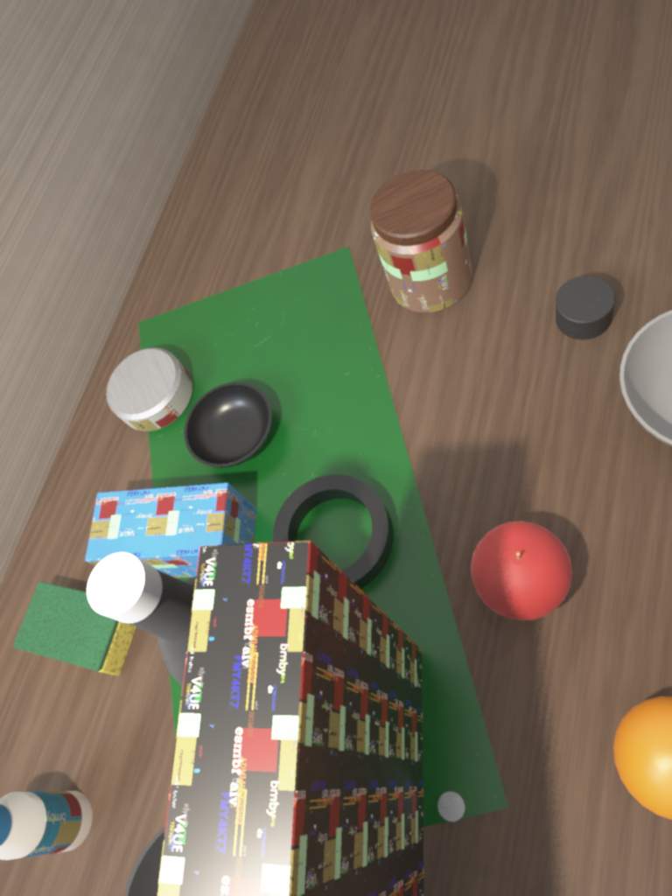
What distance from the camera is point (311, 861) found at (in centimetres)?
28.2

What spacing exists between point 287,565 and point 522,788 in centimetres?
32.6

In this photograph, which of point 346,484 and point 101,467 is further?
point 101,467

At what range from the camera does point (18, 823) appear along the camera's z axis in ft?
1.709

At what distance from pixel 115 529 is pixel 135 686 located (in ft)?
0.466

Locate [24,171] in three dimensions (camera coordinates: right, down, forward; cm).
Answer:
(-40.8, -36.1, 92.8)

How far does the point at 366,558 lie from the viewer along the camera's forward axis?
23.47 inches

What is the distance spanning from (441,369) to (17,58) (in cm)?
68.8

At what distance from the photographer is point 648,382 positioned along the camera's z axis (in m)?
0.608

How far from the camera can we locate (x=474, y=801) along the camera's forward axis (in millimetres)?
522

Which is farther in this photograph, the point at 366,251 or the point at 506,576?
the point at 366,251

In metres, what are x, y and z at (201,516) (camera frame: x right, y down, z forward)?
(-0.114, 0.058, 0.604)

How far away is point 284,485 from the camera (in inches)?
26.53

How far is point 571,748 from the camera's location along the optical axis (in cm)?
52.0

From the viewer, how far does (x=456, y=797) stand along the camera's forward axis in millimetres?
524

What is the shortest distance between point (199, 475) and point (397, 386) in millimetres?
215

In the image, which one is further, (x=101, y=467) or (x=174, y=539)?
(x=101, y=467)
